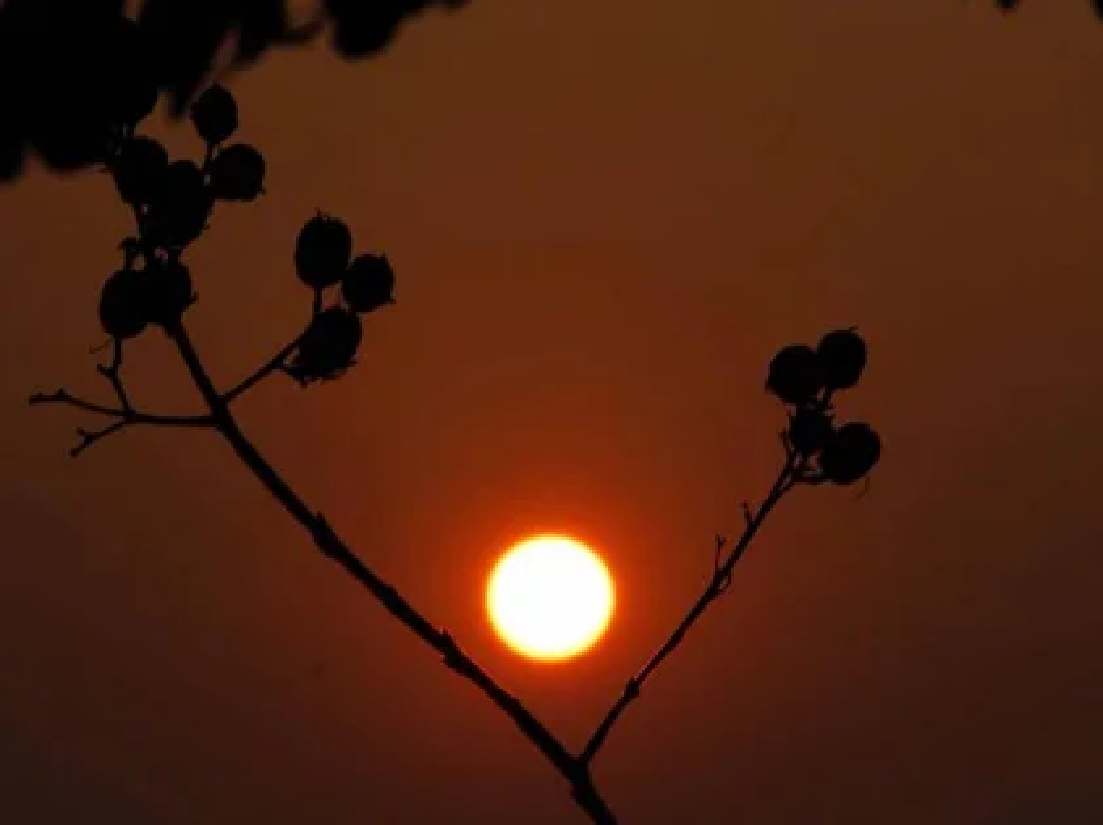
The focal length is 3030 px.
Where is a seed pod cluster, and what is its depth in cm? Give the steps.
Location: (184, 182)
Endpoints: (134, 247), (239, 124)
Span in the image = √((239 − 134)² + (247 − 124)²) = 162 px
Physical span ≈ 3.1 cm
Distance from the camera = focal length × physical span ÷ span in the image = 3030 × 3.1 ÷ 162 = 58.0 cm
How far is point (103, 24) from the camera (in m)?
0.475
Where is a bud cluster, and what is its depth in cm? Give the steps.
Location: (818, 409)
Endpoints: (813, 347), (839, 483)
Span in the image = √((839 − 813)² + (483 − 347)²) = 138 px
Physical span ≈ 2.8 cm
Distance from the camera = focal length × physical span ÷ span in the image = 3030 × 2.8 ÷ 138 = 61.5 cm
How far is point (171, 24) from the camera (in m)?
0.479
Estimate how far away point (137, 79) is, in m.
0.481
